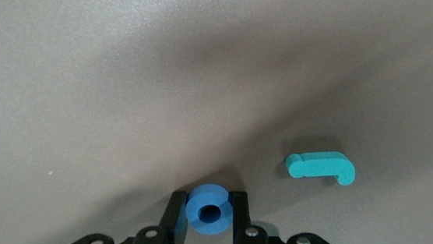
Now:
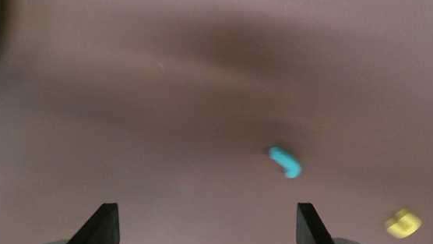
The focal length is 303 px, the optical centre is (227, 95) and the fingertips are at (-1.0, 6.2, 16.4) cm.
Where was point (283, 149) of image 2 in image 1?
[304, 152]
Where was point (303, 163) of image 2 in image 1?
[351, 155]
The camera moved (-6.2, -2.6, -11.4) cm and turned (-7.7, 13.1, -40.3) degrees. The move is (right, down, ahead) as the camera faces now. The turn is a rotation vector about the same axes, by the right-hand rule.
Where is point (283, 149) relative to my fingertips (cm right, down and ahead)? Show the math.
Match in image 1: (304, 152)
Lens distortion: small
Corrected for the turn = (304, 152) rotated by (7.7, -13.1, 40.3) degrees = (198, 125)
Disparity in x = 198 - 283 = -85 px
Pixels from centre = 198 - 227 = -29 px
Depth = (focal length × move right - pixels from centre × move ahead) / disparity = (303 × (-6.2) - (-29) × (-11.4)) / (-85) = (-1878.6 - 330.6) / (-85) = -2209.2 / (-85) = 26.0 cm
Right of the camera = (x - centre x) × depth / focal length = (283 - 227) × 26.0 / 303 = 4.8 cm
Down from the camera = (y - centre y) × depth / focal length = (149 - 95) × 26.0 / 303 = 4.6 cm
Offset = (right, down, depth) - fingertips = (4.8, 4.6, 26.0) - (-1.0, 6.2, 16.4) = (5.8, -1.6, 9.6) cm
Is that point where the fingertips would close? no
